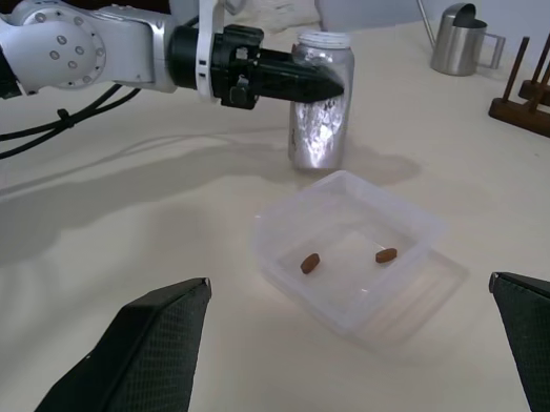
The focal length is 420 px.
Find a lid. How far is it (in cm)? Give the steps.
Pixel: (314, 39)
Endpoints: (298, 38), (350, 42)
Size in pixels = √((350 − 298)² + (42 − 38)²) = 52 px
True size ≈ 4.1 cm
Depth = focal length × true size / size in pixels = 420 × 4.1 / 52 = 33.1 cm
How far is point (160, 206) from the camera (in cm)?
35.0
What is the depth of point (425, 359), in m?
0.249
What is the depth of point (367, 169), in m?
0.409
